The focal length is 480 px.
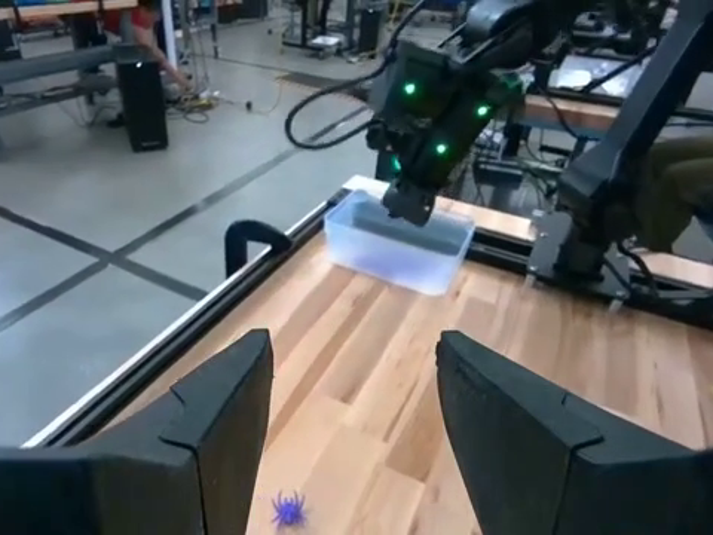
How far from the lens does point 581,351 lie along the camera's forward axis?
1.888 ft

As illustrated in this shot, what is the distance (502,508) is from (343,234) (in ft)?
1.91

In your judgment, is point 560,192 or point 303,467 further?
point 560,192

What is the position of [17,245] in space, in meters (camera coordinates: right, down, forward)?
(-1.604, -0.102, 2.128)

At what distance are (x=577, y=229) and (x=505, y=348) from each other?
0.665ft

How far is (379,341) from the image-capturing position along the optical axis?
1.816 feet

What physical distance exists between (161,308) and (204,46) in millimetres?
4842

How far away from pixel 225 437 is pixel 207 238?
240.9 cm

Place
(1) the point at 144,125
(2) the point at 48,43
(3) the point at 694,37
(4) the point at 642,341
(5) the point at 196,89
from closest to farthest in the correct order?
1. (3) the point at 694,37
2. (4) the point at 642,341
3. (1) the point at 144,125
4. (2) the point at 48,43
5. (5) the point at 196,89

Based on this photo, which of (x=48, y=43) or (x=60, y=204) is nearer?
(x=60, y=204)

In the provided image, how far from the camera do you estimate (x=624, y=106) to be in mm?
587

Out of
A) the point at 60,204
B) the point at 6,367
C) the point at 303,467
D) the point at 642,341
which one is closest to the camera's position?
the point at 303,467

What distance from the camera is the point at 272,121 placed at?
394.2 centimetres

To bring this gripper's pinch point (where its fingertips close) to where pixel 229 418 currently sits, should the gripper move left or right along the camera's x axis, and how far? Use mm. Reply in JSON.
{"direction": "left", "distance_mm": 18}

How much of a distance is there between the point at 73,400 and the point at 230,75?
14.412 ft

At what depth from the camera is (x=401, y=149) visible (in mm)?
543

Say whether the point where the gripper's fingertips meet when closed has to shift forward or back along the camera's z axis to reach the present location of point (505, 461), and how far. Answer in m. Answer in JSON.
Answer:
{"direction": "back", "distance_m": 0.032}

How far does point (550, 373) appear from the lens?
1.769 ft

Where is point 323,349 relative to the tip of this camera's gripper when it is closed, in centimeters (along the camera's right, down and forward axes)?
(-3.9, 7.1, 42.2)

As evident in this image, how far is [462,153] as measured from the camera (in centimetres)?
53.0

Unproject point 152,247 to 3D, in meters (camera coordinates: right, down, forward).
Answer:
(-0.979, -0.096, 2.225)

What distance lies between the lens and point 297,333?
551mm

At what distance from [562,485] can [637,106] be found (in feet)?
2.03

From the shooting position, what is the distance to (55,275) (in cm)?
197.5

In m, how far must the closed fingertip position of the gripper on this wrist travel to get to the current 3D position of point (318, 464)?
0.34

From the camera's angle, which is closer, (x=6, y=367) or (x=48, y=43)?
(x=6, y=367)

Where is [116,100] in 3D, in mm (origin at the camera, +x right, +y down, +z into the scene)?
(-1956, -1363, 3755)
